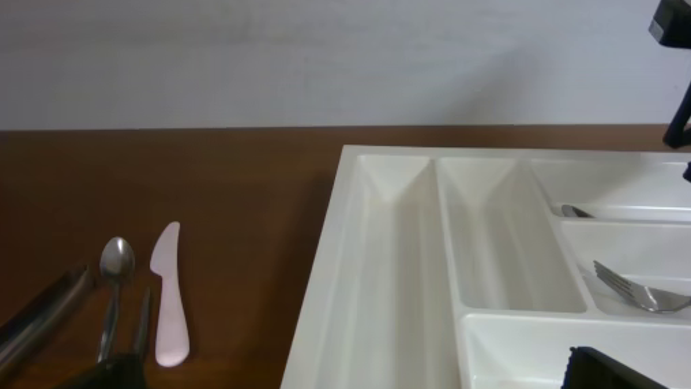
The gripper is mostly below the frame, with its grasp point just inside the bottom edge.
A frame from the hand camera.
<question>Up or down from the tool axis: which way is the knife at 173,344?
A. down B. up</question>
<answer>A. down</answer>
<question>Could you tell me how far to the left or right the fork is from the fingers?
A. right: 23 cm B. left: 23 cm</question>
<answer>A. right: 23 cm</answer>
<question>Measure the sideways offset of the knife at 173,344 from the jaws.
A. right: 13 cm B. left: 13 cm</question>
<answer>B. left: 13 cm</answer>
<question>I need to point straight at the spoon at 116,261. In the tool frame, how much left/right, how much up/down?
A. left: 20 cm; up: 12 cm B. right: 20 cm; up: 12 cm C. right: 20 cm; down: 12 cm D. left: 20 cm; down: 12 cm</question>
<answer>D. left: 20 cm; down: 12 cm</answer>
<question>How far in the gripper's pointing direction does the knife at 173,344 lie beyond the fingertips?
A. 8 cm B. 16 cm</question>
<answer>B. 16 cm</answer>
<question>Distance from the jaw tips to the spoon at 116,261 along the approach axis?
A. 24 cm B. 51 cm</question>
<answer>A. 24 cm</answer>
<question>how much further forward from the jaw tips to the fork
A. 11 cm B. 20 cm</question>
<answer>B. 20 cm</answer>
